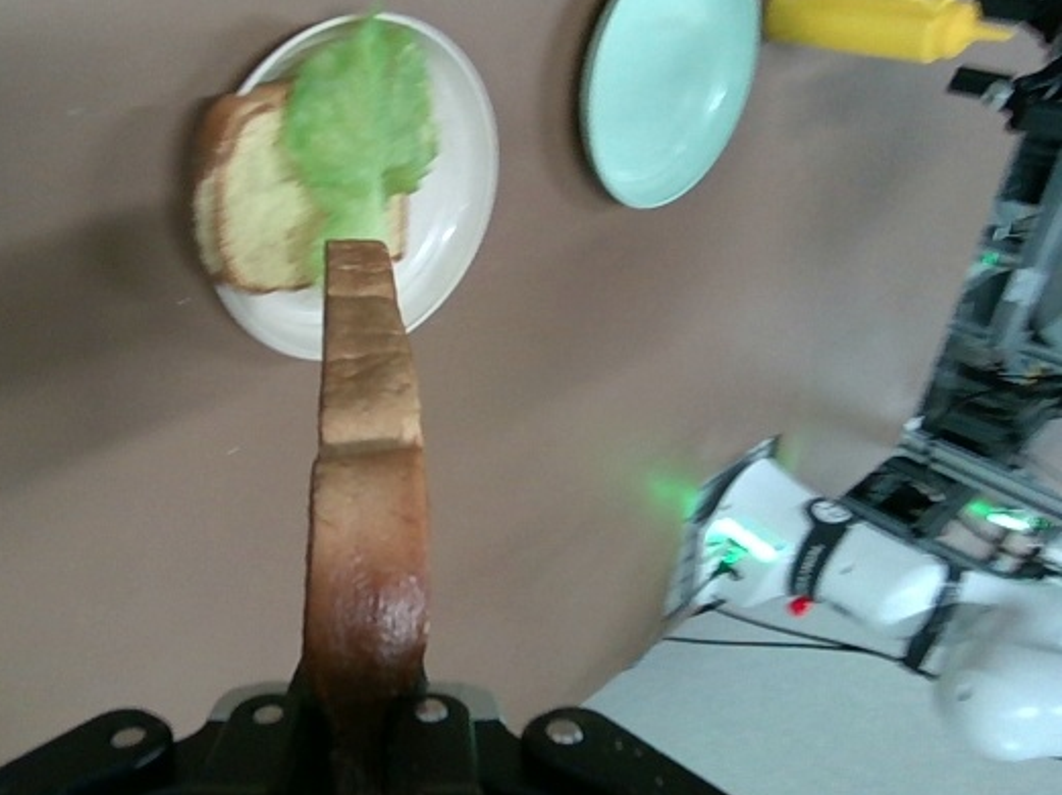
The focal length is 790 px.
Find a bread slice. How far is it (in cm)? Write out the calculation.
Position in the image: (257, 221)
Edges: (222, 96), (277, 291)
Apparent size = √((277 - 222)² + (291 - 96)²) = 203 px
Real size ≈ 10.2 cm
Depth = focal length × real size / apparent size = 790 × 10.2 / 203 = 39.7 cm
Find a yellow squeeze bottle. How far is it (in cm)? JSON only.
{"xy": [920, 25], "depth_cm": 57.9}
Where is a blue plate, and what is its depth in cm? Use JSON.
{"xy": [675, 41], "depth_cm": 60.2}
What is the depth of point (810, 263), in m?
0.941
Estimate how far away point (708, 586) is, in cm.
105.7
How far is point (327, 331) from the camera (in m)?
0.166
